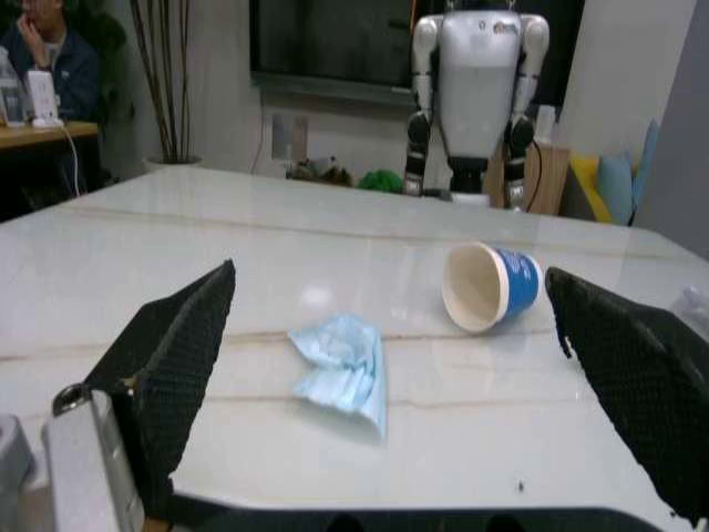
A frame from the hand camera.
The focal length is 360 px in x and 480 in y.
camera-to-mask at x=341, y=367 distance: 349 mm
measured depth of the paper cup at x=490, y=285: 444 mm
distance camera to the point at x=137, y=50: 2493 mm
greater camera distance (the point at x=59, y=264, the point at x=290, y=226): The point at x=290, y=226
the point at x=588, y=235 observed depth: 812 mm
the point at x=582, y=336 depth from viewpoint: 101 mm
the point at x=698, y=195-the point at x=268, y=99 closer to camera: The point at x=698, y=195
